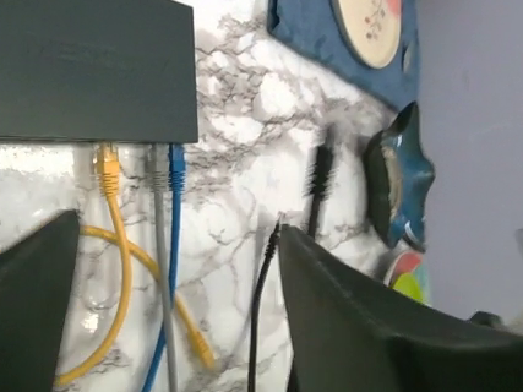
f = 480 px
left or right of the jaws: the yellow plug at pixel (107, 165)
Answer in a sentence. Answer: The yellow plug at pixel (107, 165) lies to the gripper's left.
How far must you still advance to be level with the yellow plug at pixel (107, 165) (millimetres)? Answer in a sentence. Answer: In the pointing direction, the distance still to close between the jaws and the yellow plug at pixel (107, 165) is 114 millimetres.
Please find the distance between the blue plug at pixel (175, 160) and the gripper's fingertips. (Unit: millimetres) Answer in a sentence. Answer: The blue plug at pixel (175, 160) is located 195 millimetres from the end effector's fingertips.
